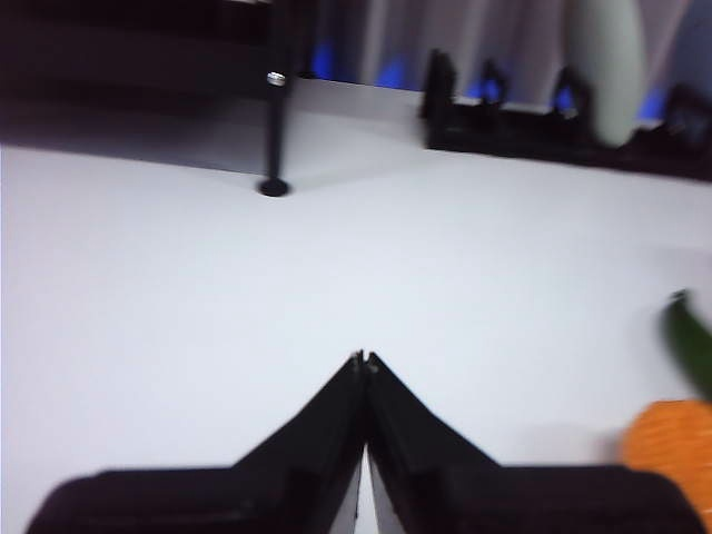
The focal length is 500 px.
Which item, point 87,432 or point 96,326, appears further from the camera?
point 96,326

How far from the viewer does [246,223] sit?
1.246ft

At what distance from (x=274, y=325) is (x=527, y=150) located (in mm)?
388

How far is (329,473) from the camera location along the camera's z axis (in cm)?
8.0

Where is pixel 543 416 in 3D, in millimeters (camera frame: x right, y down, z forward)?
(94, 78, 265)

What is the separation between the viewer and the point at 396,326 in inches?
12.11

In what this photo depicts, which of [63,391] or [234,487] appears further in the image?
[63,391]

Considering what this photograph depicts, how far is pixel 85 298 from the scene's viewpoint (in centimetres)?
29.2

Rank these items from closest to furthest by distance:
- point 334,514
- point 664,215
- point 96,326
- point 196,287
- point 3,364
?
point 334,514 → point 3,364 → point 96,326 → point 196,287 → point 664,215

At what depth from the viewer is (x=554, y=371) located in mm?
294

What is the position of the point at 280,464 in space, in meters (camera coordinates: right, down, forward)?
(-0.013, 0.030, 0.078)

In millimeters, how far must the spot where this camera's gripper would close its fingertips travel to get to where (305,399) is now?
131

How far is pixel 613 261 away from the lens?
0.41 metres

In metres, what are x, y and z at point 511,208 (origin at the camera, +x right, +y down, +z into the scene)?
(0.133, -0.054, 0.459)

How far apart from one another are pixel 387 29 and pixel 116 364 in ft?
1.99

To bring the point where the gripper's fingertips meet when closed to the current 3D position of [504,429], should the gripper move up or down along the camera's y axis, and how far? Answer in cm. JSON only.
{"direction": "down", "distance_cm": 5.5}

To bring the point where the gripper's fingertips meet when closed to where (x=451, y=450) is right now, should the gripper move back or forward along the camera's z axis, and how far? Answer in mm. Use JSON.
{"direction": "back", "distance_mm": 50}

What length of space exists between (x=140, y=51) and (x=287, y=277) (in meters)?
0.18

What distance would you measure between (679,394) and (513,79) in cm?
56.4

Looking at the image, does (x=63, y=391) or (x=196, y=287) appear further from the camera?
(x=196, y=287)

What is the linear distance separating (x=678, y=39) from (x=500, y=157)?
266 mm

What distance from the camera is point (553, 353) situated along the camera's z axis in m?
0.31

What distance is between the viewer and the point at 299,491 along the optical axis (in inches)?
2.36

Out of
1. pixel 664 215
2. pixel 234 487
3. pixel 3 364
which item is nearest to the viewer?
pixel 234 487

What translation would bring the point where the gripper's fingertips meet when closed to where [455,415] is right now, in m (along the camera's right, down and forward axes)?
(0.047, 0.049, 0.125)

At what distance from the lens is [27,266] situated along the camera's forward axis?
307 millimetres

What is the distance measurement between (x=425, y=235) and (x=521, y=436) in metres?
0.19
